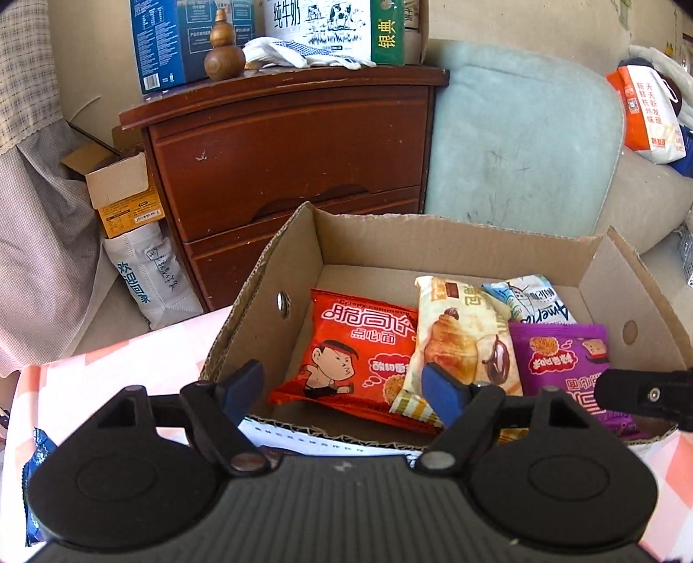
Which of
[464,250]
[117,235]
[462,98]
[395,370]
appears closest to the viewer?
[395,370]

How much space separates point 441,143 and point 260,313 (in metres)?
0.468

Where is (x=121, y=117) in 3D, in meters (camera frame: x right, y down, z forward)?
(-0.268, -0.211, 0.281)

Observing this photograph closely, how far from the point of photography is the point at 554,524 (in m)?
0.035

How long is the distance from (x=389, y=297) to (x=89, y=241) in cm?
55.2

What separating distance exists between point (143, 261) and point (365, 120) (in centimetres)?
47.9

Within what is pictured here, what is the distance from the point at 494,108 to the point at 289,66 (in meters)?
0.297

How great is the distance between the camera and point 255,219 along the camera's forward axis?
473mm

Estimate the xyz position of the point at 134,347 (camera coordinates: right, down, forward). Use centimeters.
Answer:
(-18.7, 5.1, 24.5)

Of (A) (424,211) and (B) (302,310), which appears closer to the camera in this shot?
(B) (302,310)

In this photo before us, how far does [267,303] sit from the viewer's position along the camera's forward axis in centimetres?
19.0

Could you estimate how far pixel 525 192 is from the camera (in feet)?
1.230

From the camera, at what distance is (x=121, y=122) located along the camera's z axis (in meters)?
0.285

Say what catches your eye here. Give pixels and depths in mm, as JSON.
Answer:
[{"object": "croissant packet", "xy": [459, 342], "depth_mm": 178}, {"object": "pale green sofa", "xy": [520, 139], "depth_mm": 348}, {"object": "cardboard box", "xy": [455, 243], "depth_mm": 267}, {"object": "red packet", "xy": [355, 355], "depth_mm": 189}, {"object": "dark wooden dresser", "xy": [295, 147], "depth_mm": 423}]

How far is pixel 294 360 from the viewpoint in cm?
21.0

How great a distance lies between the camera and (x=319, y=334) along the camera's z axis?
20.2 cm

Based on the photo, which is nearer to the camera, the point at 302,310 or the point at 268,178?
the point at 302,310

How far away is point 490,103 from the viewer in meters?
0.368
